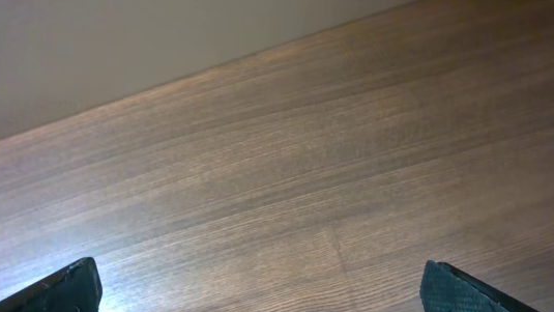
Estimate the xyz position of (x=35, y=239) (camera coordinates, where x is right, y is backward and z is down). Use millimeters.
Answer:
(-318, -432, 111)

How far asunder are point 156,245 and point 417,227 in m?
0.313

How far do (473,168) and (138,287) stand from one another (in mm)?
428

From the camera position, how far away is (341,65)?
1.634ft

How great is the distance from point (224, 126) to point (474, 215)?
332 mm

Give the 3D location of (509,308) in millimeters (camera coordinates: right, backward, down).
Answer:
(45, -66, 30)

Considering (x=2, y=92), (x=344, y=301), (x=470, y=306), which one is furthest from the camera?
(x=2, y=92)

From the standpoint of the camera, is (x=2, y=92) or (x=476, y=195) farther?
(x=2, y=92)

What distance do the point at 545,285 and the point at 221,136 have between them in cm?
40.8

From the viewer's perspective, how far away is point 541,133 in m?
0.422

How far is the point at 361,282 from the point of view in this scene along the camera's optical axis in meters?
0.372

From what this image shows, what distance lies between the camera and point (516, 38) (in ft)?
1.596

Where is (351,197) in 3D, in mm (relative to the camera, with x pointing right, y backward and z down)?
(91, -413, 51)

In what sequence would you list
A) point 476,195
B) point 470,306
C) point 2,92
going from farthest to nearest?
point 2,92
point 476,195
point 470,306

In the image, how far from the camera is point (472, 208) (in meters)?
0.393

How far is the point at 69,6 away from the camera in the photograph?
1.177ft

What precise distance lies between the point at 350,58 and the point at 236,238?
30.7 cm

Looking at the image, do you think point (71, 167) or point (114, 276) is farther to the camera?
point (71, 167)

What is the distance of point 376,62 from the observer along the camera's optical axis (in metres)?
0.494

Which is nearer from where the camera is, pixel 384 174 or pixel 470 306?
pixel 470 306

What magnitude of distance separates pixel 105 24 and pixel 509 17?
568 millimetres

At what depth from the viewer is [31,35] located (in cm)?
37.4

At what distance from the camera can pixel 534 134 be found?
423 millimetres
